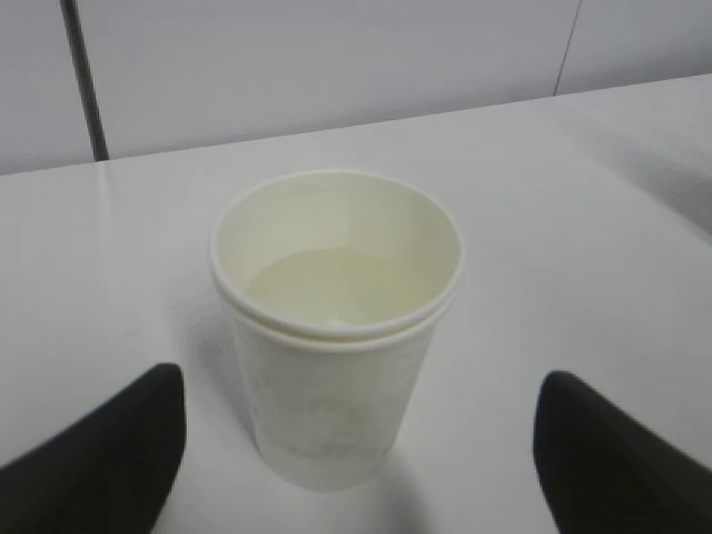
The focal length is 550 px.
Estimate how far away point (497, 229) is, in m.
0.311
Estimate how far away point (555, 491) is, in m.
0.110
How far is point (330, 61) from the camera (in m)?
0.389
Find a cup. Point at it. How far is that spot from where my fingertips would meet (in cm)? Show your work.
Where the fingertips would meet: at (366, 393), depth ~ 12.0 cm
Cup: at (342, 233), depth ~ 17.9 cm
Ahead = object depth - fingertip depth = 17.9 - 12.0 = 5.9 cm
Right of the fingertips ~ -0.7 cm
Down from the fingertips ~ -3.7 cm
Total distance = sqrt(ahead**2 + right**2 + down**2) = sqrt(5.9**2 + (-0.7)**2 + (-3.7)**2) = 7.0 cm
